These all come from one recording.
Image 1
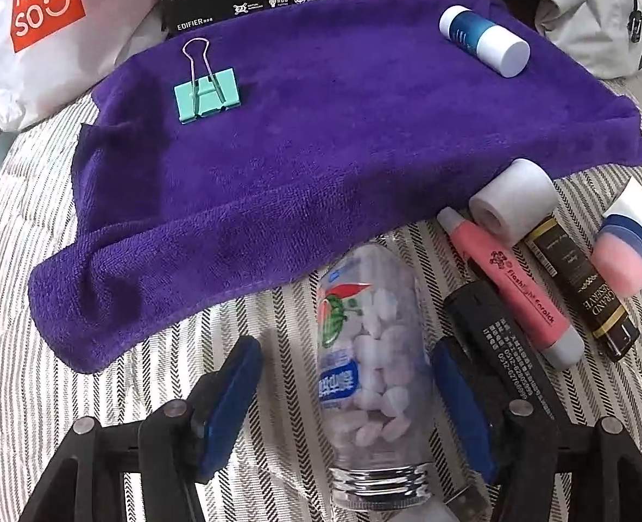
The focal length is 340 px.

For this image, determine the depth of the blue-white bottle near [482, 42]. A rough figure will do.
~7 inches

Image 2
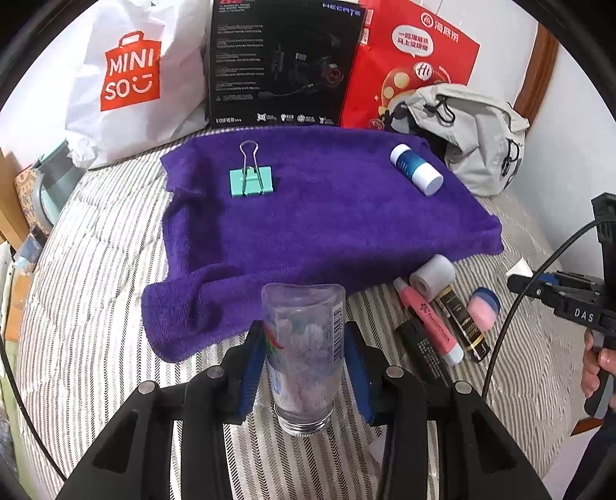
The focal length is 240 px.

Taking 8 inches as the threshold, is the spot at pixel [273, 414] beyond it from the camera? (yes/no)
no

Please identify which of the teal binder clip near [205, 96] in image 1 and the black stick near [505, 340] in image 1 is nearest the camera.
the black stick

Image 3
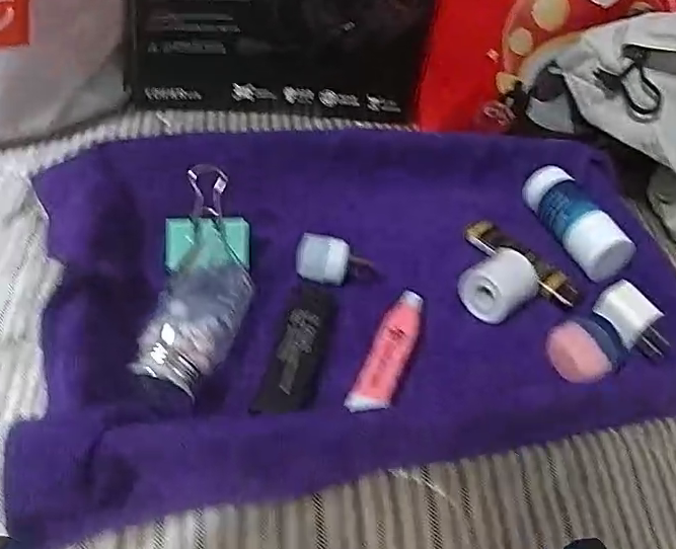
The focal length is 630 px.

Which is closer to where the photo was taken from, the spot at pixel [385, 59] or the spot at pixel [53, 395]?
the spot at pixel [53, 395]

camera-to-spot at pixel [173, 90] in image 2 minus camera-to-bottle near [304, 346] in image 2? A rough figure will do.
~4 inches

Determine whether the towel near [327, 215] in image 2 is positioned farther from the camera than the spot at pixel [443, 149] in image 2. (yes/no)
no

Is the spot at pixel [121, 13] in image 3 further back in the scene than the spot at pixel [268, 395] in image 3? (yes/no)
yes

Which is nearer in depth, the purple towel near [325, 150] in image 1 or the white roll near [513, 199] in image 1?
the white roll

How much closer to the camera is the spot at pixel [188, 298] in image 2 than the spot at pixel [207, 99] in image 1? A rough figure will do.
3 inches

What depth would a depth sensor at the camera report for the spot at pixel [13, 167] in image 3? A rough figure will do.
~15 inches

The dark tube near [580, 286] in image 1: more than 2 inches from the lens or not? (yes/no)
yes

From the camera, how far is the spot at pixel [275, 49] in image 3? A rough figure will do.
~17 inches

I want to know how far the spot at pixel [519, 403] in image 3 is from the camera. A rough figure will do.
~10 inches

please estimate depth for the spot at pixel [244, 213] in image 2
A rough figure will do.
~8 inches

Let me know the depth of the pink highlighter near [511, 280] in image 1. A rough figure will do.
~5 inches

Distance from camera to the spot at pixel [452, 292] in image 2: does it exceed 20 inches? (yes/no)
no

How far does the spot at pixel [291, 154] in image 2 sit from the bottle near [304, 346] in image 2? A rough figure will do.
~10 inches

